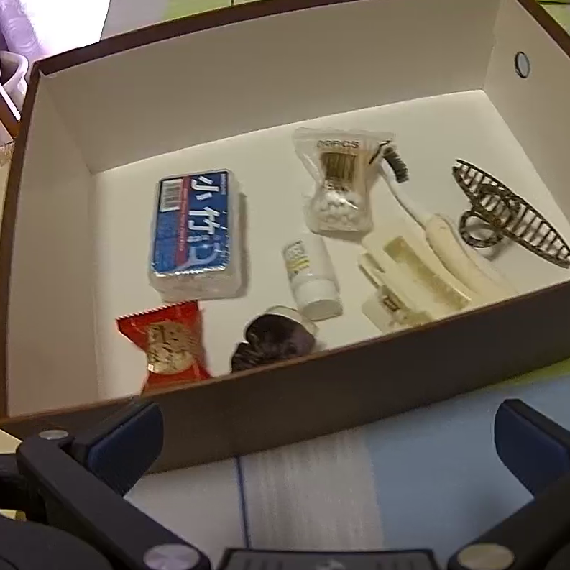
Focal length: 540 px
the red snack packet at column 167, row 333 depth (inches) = 11
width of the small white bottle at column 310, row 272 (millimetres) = 27
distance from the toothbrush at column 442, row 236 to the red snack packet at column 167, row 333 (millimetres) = 178
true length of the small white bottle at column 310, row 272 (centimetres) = 5
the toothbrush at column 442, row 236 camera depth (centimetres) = 34
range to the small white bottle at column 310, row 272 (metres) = 0.31
